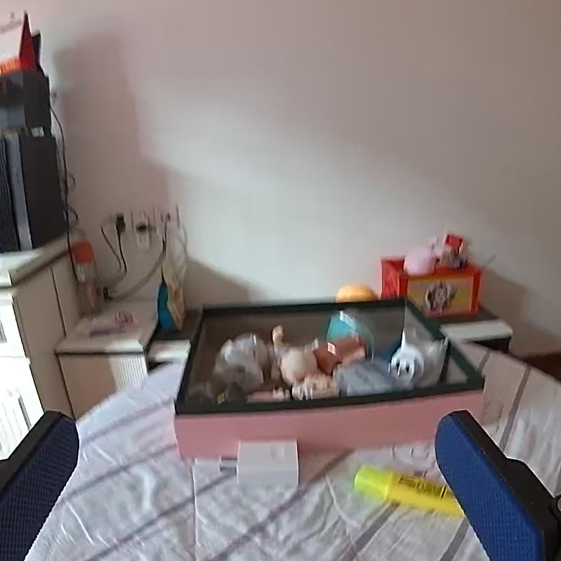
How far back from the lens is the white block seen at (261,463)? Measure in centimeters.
32.9 centimeters, roughly.
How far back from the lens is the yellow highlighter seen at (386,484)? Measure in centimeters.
29.9 centimeters, roughly.
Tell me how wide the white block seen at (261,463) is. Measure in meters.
Approximately 0.048 meters.
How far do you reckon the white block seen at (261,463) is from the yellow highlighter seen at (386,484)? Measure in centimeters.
Roughly 10.1 centimeters in a straight line.
